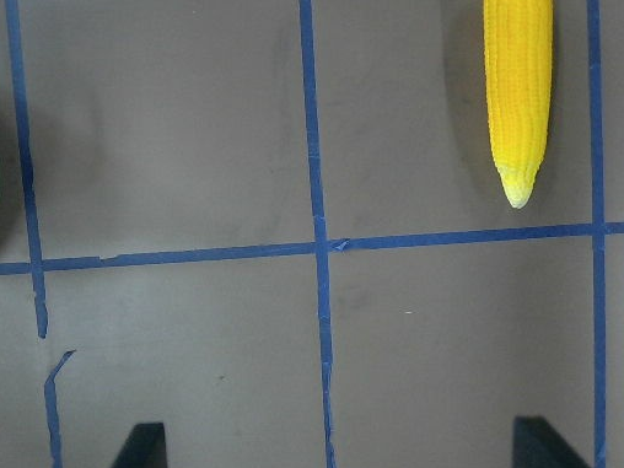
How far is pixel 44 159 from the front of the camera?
0.470 m

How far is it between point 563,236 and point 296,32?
28.2cm

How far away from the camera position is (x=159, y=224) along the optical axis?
0.479 m

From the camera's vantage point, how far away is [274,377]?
0.496 m

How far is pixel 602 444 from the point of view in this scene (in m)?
0.511

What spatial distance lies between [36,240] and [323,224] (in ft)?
0.802

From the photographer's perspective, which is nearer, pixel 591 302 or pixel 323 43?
pixel 323 43

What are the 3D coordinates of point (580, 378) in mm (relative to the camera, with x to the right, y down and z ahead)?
(233, 126, 504)

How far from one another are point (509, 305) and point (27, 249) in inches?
16.30

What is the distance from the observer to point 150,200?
477 millimetres

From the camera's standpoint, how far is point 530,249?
49.1 centimetres

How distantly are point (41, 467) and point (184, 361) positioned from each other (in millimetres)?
162

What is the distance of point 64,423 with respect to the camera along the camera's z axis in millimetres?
495

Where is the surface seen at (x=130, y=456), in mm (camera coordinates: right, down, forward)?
(-40, 50, 126)

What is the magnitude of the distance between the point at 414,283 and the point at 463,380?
96 mm

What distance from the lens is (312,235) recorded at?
0.484m

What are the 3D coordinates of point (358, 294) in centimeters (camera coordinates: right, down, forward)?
(3.9, 5.1, 49.0)

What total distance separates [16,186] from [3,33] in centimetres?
12.5

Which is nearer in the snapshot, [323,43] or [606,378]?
[323,43]

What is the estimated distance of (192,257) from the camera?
0.483m
